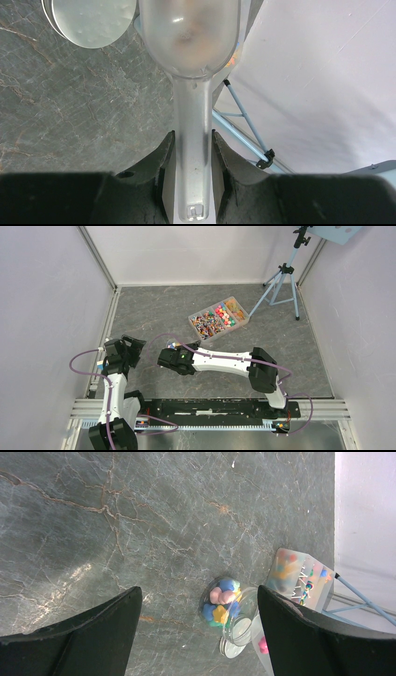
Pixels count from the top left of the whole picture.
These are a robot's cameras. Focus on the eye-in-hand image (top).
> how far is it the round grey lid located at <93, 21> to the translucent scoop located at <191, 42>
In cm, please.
roughly 12 centimetres
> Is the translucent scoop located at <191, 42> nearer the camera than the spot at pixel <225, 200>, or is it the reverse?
the spot at pixel <225, 200>
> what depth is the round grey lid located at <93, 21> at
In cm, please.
roughly 19 centimetres
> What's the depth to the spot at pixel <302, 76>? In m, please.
roughly 0.61 metres
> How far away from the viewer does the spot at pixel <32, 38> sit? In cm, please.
roughly 17 centimetres
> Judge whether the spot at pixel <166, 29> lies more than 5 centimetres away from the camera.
yes
